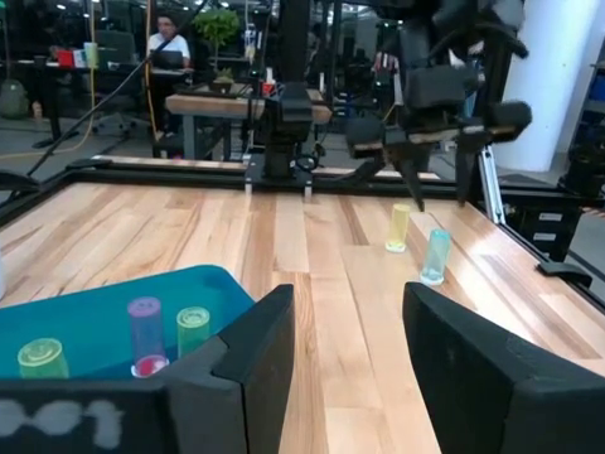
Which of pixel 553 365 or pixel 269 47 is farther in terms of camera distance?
pixel 269 47

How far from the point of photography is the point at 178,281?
32.8cm

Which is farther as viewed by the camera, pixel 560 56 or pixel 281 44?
pixel 560 56

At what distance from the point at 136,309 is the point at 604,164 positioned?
2.900 feet

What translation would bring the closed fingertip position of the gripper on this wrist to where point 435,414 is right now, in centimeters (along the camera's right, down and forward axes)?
(1.4, 1.9, -2.5)

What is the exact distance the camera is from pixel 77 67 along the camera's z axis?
3558mm

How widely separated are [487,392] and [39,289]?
46.0cm

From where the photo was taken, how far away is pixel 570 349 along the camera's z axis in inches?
14.64

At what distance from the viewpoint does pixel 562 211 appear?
0.833 m

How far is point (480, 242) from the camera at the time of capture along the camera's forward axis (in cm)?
59.7

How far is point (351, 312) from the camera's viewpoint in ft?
1.346

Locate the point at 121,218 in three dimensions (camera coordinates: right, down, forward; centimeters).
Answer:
(-26.1, -1.2, 59.9)

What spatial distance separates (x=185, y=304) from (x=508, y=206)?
2.301 feet

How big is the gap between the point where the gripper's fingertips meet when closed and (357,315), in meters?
0.308

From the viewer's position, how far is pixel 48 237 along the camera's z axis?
528mm

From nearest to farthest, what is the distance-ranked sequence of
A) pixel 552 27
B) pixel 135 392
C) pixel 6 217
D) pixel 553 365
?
pixel 135 392 → pixel 553 365 → pixel 6 217 → pixel 552 27

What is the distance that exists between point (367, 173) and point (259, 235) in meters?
0.297

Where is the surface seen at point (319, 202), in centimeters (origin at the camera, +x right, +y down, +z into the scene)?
(3.0, -4.2, 71.1)

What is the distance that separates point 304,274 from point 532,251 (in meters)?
0.351

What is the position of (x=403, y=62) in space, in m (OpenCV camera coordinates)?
(0.107, -0.173, 0.426)

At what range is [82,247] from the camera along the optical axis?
1.664 feet

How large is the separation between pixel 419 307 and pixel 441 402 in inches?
0.81

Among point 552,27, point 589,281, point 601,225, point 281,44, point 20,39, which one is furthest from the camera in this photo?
point 20,39

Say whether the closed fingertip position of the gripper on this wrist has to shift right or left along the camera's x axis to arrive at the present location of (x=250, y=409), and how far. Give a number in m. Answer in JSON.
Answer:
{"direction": "left", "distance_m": 0.022}

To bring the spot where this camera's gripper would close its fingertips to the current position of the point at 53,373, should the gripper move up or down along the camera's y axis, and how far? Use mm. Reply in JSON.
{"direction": "down", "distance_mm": 64}

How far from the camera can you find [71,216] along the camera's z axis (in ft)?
1.963

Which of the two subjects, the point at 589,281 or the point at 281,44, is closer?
the point at 589,281
